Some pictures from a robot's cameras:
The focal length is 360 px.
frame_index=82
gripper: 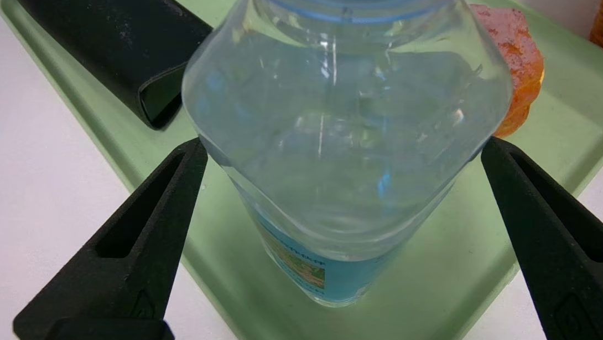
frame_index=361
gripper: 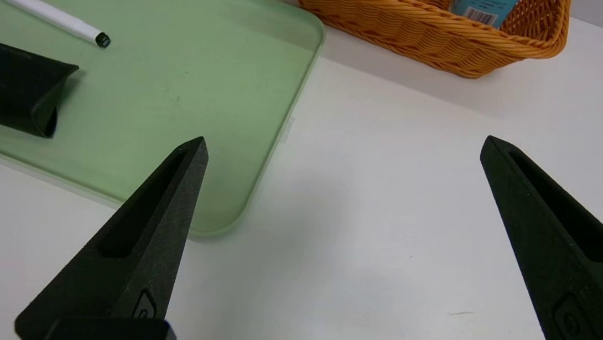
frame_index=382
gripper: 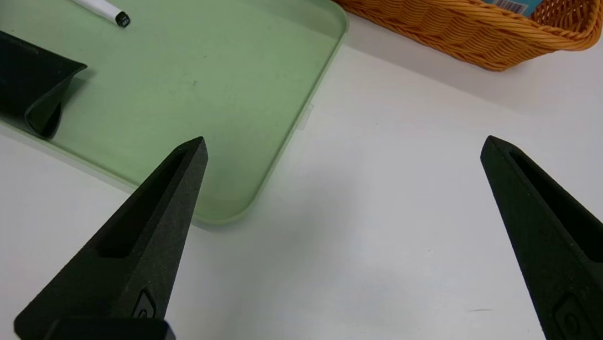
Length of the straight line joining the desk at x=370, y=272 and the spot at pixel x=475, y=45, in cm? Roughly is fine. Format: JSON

{"estimate_cm": 24}

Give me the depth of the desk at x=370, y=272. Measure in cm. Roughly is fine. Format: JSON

{"estimate_cm": 29}

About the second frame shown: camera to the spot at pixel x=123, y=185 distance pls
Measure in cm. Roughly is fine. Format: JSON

{"estimate_cm": 31}

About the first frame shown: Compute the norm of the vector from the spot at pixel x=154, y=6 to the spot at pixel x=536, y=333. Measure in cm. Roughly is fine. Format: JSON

{"estimate_cm": 27}

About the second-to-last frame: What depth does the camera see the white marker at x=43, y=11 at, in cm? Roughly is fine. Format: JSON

{"estimate_cm": 36}

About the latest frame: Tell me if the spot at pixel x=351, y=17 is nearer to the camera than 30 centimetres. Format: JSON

{"estimate": false}

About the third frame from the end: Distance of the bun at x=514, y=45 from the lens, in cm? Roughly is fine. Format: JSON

{"estimate_cm": 16}

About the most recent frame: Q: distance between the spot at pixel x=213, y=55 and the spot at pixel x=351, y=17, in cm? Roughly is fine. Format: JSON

{"estimate_cm": 16}

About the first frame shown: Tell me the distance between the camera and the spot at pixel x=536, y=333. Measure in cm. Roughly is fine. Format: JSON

{"estimate_cm": 16}

